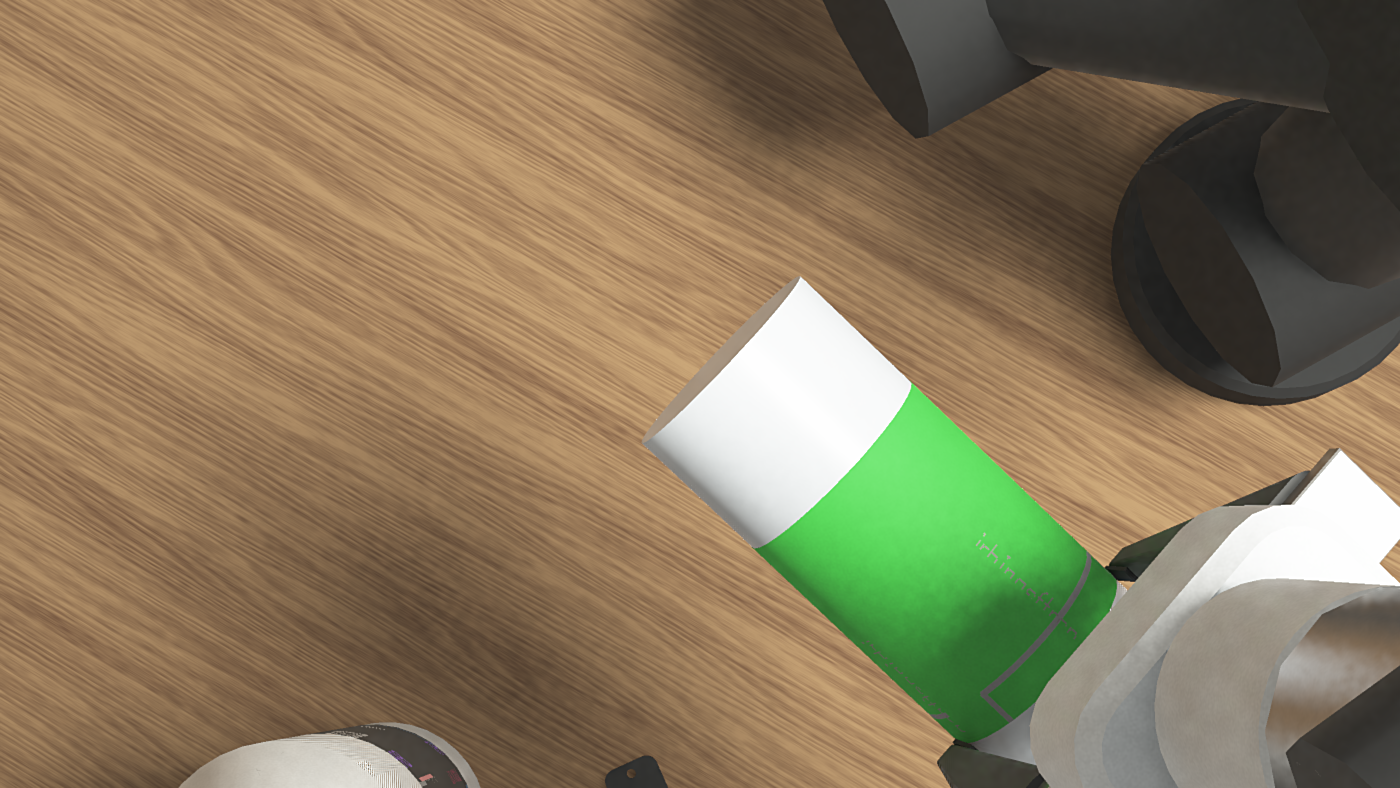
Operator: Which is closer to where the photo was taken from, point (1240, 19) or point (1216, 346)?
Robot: point (1240, 19)
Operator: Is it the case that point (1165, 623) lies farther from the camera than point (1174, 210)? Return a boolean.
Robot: false
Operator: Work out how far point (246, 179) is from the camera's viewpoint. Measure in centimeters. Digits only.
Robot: 95.9
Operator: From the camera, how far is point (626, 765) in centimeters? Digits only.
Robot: 92.3
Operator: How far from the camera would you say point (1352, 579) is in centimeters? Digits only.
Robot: 42.3
